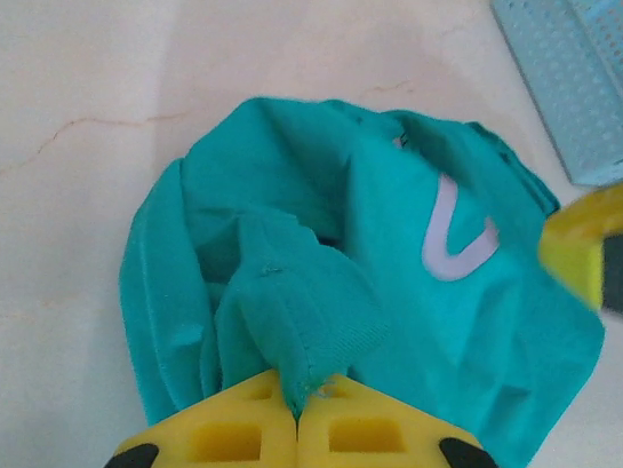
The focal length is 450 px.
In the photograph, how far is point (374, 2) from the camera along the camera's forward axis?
1.481ft

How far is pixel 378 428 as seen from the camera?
0.07 metres

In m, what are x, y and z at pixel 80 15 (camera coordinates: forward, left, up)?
(0.277, 0.148, 0.140)

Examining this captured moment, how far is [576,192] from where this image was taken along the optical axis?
508mm

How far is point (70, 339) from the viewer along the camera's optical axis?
209mm

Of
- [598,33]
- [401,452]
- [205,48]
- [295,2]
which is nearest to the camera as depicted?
[401,452]

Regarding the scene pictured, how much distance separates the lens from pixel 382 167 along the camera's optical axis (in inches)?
8.72

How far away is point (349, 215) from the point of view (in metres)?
0.20

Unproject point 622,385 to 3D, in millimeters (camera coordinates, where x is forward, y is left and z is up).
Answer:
(417, -281, -136)

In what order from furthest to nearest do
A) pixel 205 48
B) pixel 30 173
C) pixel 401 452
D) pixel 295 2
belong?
pixel 295 2 → pixel 205 48 → pixel 30 173 → pixel 401 452

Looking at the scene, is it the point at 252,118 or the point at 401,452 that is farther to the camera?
the point at 252,118

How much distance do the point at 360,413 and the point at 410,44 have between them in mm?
453

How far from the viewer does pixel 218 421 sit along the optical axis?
0.07 metres

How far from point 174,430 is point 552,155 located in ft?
1.80

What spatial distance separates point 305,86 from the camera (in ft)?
1.17

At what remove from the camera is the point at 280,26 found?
1.207 ft

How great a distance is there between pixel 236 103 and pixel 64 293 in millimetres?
170

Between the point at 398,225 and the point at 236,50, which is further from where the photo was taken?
the point at 236,50

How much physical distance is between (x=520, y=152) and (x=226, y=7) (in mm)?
331

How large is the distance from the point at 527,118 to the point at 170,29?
15.92 inches

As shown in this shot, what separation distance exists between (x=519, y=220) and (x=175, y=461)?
0.774 ft

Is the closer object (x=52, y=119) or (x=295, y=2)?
(x=52, y=119)

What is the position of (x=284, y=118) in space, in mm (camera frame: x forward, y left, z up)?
(232, 14, 60)
